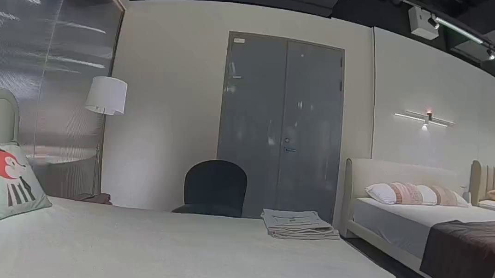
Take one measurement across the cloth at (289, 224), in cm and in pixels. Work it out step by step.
Physical span ≈ 29.8 cm
Edge pixels: (264, 223), (332, 226)
Span in the image = √((332 − 264)² + (226 − 223)²) = 68 px
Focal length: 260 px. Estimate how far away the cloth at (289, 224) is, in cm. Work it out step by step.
Depth = focal length × physical span ÷ span in the image = 260 × 29.8 ÷ 68 = 113.9 cm
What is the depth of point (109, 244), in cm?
75.6
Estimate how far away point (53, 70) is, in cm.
162.5
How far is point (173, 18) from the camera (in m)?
2.691
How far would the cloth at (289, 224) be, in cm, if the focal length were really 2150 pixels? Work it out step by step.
Depth = focal length × physical span ÷ span in the image = 2150 × 29.8 ÷ 68 = 942.2 cm
